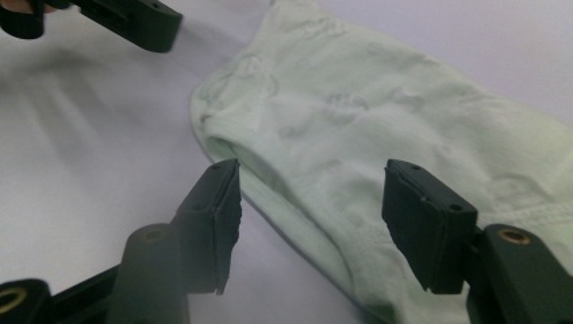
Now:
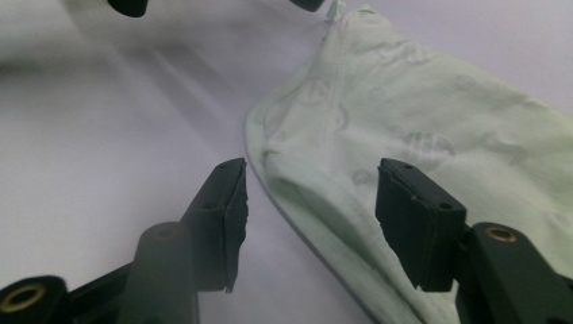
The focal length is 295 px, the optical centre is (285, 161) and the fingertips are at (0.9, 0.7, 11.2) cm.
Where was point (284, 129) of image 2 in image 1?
[222, 99]
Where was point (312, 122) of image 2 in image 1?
[247, 92]
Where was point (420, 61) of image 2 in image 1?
[339, 33]
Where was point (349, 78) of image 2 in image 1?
[278, 53]
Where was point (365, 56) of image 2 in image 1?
[292, 32]
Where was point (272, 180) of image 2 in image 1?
[208, 140]
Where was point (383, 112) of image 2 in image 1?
[307, 79]
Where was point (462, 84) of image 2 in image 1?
[373, 50]
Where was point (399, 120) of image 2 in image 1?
[321, 85]
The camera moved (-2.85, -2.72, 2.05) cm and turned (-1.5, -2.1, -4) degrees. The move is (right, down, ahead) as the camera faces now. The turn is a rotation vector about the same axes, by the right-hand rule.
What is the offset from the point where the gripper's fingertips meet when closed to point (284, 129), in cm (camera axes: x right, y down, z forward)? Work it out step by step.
Same point in image 1: (222, 99)
Lens distortion: small
Corrected for the turn = (222, 99) rotated by (1.5, 2.1, 4) degrees = (238, 87)
Shift in x = 238 − 284 = -46 px
Pixels from centre = 238 − 285 = -47 px
Depth = (focal length × move right − pixels from centre × move ahead) ÷ shift = (295 × (-2.85) − (-47) × 2.05) ÷ (-46) = (-840.75 − (-96.35)) ÷ (-46) = -744.4 ÷ (-46) = 16.2 cm
Right of the camera = (x − centre x) × depth ÷ focal length = (284 − 285) × 16.2 ÷ 295 = -0.1 cm
Down from the camera = (y − centre y) × depth ÷ focal length = (129 − 161) × 16.2 ÷ 295 = -1.8 cm
Offset = (right, down, depth) − fingertips = (-0.1, -1.8, 16.2) − (0.9, 0.7, 11.2) = (-1.0, -2.5, 5.0) cm
Between the fingers? no
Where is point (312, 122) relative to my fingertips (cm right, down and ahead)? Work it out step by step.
Same point in image 1: (247, 92)
Lens distortion: small
Corrected for the turn = (247, 92) rotated by (1.5, 2.1, 4) degrees = (263, 82)
Shift in x = 263 − 312 = -49 px
Pixels from centre = 263 − 285 = -22 px
Depth = (focal length × move right − pixels from centre × move ahead) ÷ shift = (295 × (-2.85) − (-22) × 2.05) ÷ (-49) = (-840.75 − (-45.1)) ÷ (-49) = -795.65 ÷ (-49) = 16.2 cm
Right of the camera = (x − centre x) × depth ÷ focal length = (312 − 285) × 16.2 ÷ 295 = 1.5 cm
Down from the camera = (y − centre y) × depth ÷ focal length = (122 − 161) × 16.2 ÷ 295 = -2.1 cm
Offset = (right, down, depth) − fingertips = (1.5, -2.1, 16.2) − (0.9, 0.7, 11.2) = (0.6, -2.8, 5.0) cm
Between the fingers? no
